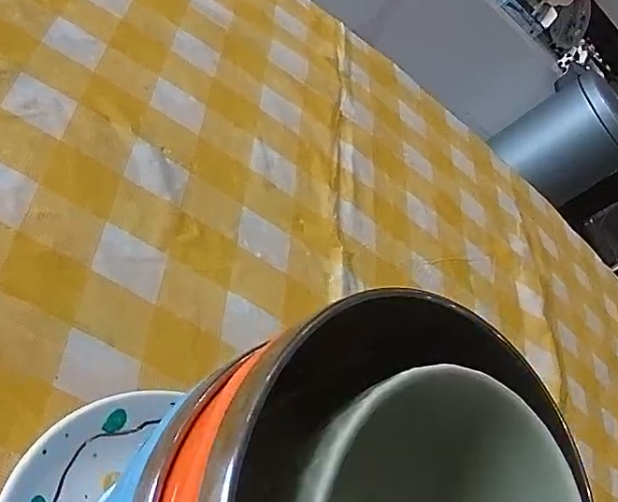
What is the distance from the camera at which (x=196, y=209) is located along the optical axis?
1.015 feet

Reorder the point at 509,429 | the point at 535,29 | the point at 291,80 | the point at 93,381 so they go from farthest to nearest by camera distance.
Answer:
the point at 535,29
the point at 291,80
the point at 93,381
the point at 509,429

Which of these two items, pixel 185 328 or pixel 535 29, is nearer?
pixel 185 328

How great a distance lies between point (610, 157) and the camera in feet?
4.97

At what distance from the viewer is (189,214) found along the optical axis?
0.30 m

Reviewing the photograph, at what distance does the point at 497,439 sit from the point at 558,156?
1.53 metres

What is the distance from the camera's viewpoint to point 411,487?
0.16 metres

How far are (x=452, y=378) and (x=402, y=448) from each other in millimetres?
25

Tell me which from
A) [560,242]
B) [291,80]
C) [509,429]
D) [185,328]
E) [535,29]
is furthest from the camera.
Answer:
[535,29]

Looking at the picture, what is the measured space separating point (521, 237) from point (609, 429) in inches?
6.78

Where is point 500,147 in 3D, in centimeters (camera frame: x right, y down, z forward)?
(47.5, -26.3, 167.4)

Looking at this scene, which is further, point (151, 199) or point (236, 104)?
point (236, 104)

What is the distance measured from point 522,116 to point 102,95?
60.28 inches

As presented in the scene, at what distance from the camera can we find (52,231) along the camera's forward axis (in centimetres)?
24.8

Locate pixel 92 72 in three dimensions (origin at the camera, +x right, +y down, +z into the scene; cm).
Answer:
(-9.8, -8.6, 31.1)

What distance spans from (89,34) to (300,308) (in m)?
0.17

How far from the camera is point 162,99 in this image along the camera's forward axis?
335 millimetres

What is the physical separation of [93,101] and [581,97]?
4.708ft

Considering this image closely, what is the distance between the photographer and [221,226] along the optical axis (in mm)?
314

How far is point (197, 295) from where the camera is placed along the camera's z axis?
0.928 feet

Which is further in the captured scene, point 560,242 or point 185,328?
point 560,242

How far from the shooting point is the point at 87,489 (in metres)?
0.19

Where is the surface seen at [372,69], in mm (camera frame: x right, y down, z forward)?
(52, -141, 531)
